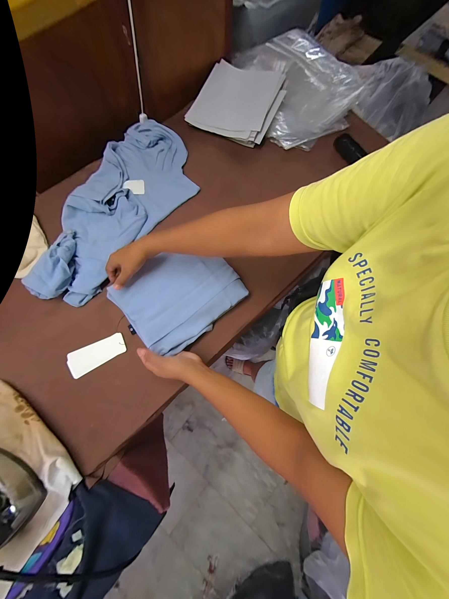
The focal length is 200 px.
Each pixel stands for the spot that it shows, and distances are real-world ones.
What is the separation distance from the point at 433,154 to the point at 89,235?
0.608 m

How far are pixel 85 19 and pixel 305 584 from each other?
241.5 centimetres

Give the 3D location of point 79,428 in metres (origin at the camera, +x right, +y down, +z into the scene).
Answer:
(-0.299, 0.267, 0.408)

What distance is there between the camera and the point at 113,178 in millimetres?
552

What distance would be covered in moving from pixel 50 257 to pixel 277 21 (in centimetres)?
103.7

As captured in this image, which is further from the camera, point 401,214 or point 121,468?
point 121,468

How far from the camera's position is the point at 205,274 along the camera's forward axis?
0.452m

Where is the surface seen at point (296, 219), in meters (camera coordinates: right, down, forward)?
(0.089, -0.099, 0.243)

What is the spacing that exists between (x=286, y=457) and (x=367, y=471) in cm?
14.9

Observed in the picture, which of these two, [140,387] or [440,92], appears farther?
[440,92]

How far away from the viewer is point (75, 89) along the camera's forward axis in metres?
0.506

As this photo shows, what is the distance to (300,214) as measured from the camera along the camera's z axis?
0.778ft

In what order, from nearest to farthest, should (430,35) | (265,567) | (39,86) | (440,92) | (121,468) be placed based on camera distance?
(121,468), (39,86), (430,35), (440,92), (265,567)

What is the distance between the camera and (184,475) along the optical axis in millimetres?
1160

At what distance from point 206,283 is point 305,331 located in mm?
233

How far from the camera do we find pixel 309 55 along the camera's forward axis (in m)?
0.588

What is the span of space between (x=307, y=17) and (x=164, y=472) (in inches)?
60.65

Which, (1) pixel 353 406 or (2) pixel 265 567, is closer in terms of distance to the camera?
(1) pixel 353 406

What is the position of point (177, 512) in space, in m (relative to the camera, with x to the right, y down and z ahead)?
(-0.258, 1.170, 1.083)

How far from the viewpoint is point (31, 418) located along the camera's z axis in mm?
388

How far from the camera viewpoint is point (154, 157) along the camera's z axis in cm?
58.9

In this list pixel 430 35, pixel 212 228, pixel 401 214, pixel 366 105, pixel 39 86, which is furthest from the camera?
pixel 430 35

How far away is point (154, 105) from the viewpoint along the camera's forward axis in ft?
1.940
